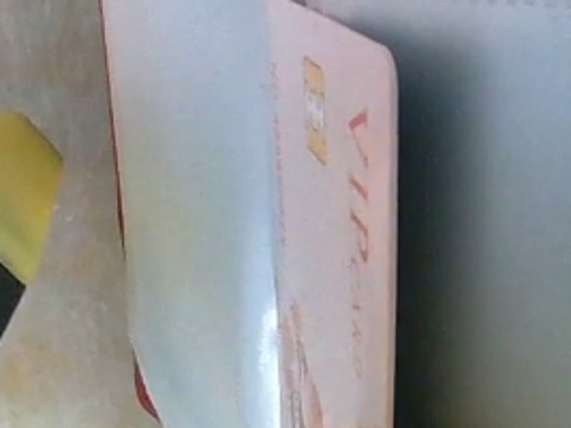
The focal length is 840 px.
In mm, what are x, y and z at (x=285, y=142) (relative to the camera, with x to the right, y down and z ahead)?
(0, -10, 113)

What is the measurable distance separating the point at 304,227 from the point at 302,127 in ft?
0.043

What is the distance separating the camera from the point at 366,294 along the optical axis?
0.298 feet

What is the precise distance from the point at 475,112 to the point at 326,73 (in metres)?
0.021

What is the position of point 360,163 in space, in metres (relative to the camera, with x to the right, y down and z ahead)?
(0.008, -0.005, 0.089)

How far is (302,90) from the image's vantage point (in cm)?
10.4

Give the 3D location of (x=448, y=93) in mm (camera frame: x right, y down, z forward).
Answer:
(17, -12, 84)

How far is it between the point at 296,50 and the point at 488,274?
39 mm

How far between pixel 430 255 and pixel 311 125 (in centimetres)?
2.3

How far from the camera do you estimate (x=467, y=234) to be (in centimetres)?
8.5

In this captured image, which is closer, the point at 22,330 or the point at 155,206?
the point at 155,206

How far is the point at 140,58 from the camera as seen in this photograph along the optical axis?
155 mm

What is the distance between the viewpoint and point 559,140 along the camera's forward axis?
7.2 centimetres

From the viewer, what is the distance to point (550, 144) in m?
0.073

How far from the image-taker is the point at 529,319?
81 mm

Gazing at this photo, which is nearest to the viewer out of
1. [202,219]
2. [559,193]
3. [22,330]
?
[559,193]

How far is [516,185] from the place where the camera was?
3.08 inches

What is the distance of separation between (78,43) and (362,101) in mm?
157

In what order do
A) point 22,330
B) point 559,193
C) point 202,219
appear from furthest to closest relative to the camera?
point 22,330 → point 202,219 → point 559,193

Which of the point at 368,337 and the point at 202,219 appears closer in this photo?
the point at 368,337

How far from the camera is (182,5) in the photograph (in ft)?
0.444

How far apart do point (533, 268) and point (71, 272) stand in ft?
0.733
